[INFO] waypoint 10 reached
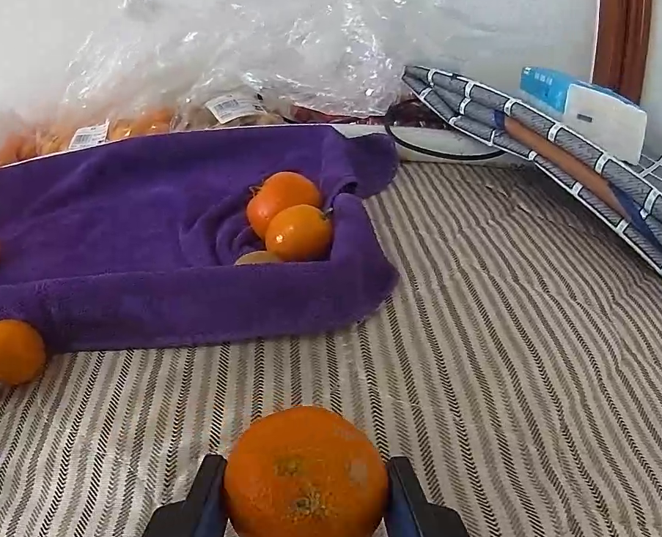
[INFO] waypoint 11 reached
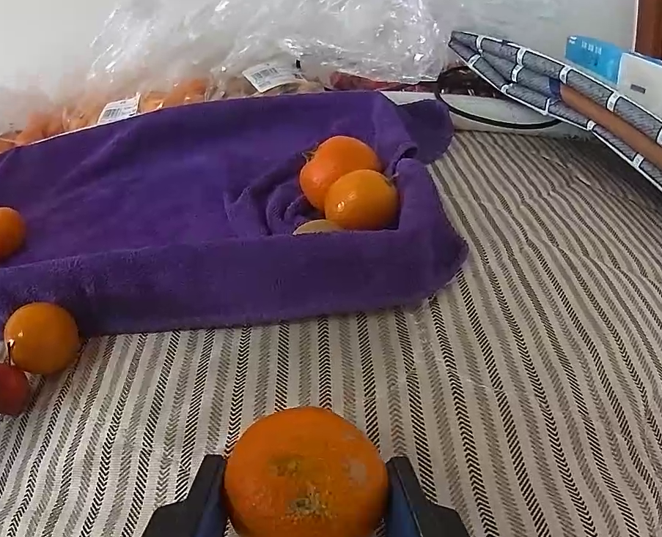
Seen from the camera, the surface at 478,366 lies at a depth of sixteen centimetres.
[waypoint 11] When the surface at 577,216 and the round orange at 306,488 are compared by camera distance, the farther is the surface at 577,216.
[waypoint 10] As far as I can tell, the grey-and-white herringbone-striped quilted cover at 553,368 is nineteen centimetres from the camera.
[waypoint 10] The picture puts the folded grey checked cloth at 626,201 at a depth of twenty-six centimetres.
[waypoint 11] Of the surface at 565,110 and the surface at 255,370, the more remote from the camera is the surface at 565,110.
